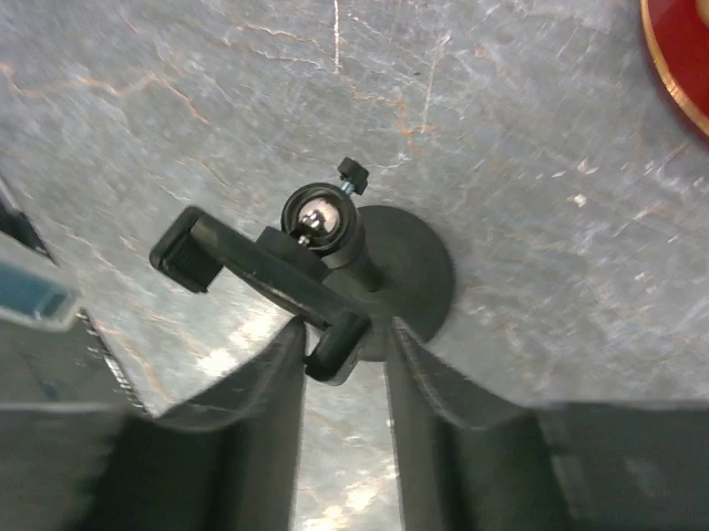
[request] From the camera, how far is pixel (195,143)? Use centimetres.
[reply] 36.7
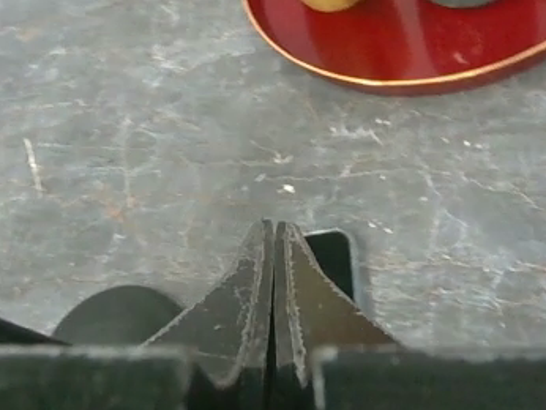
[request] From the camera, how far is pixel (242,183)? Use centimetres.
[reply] 42.6
